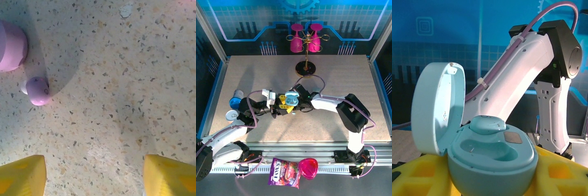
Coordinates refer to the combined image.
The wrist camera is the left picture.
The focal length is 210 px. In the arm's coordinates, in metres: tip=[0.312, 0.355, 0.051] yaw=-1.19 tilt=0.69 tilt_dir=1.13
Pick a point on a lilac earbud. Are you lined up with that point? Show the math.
Lilac earbud: pixel (38, 90)
Spot straight below the gripper: (124, 146)
Offset right in the image ≈ -0.059 m
Offset up in the image ≈ 0.035 m
Image right, in the arm's axes = (cos(yaw), sin(yaw)) = (cos(-1.19), sin(-1.19)) = (0.372, -0.928)
Image up, in the arm's axes = (-sin(yaw), cos(yaw)) = (0.928, 0.372)
Move = offset right × image right + offset up × image up = -0.059 × (0.372, -0.928) + 0.035 × (0.928, 0.372) = (0.011, 0.068) m
Target = tip + move = (0.312, 0.355) + (0.011, 0.068) = (0.323, 0.423) m
Length of the move = √(0.011² + 0.068²) = 0.069 m
Lined up (within 0.02 m)? 0.069 ≥ 0.02, so no
